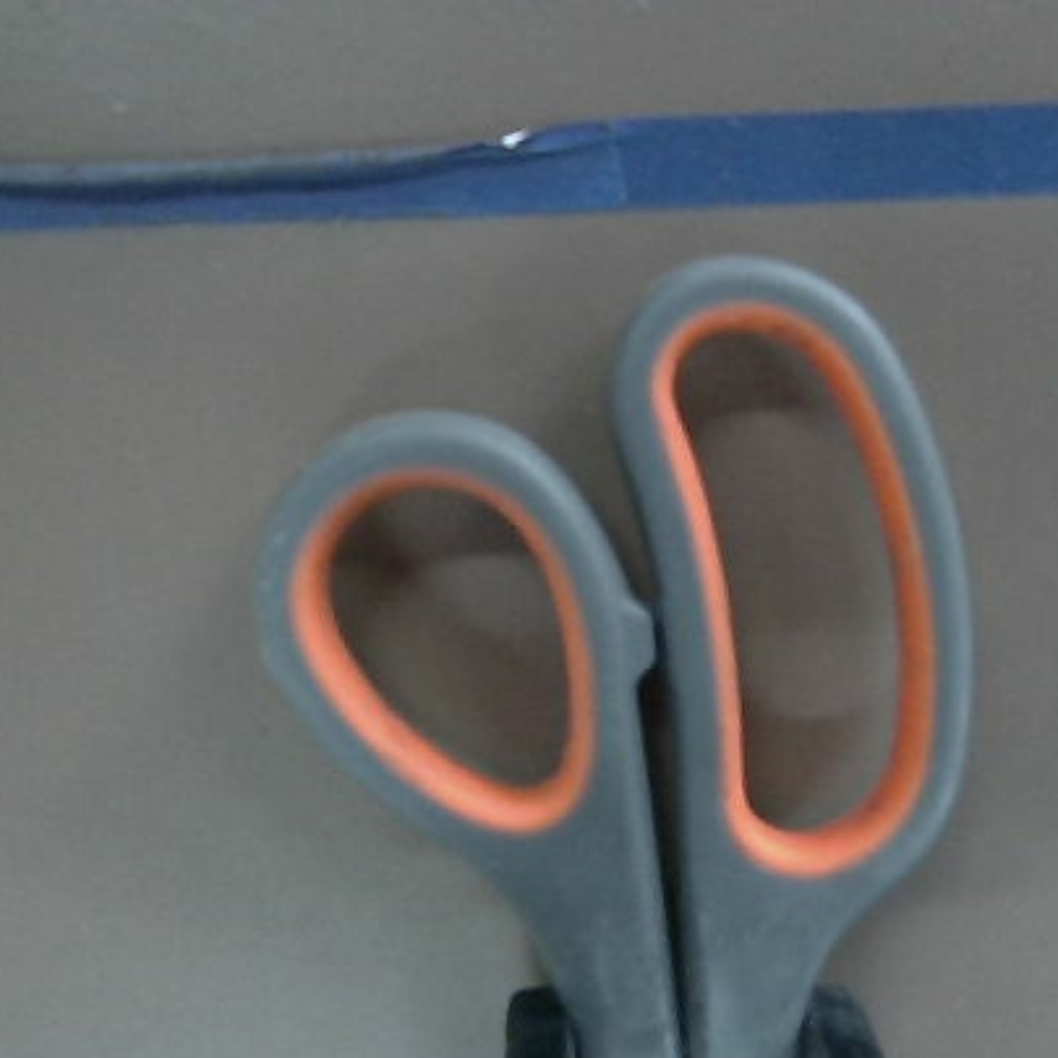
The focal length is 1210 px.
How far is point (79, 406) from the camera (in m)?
0.145
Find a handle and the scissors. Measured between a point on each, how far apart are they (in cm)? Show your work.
Handle: at (562, 842), depth ≈ 13.7 cm
Scissors: at (688, 1020), depth ≈ 14.1 cm
Difference in the image plane ≈ 2.6 cm
Depth difference = 14.1 - 13.7 = 0.4 cm
Total distance = √(difference in the image plane² + depth difference²) = √(2.6² + 0.4²) = 2.6 cm
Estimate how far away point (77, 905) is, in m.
0.157
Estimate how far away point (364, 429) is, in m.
0.145
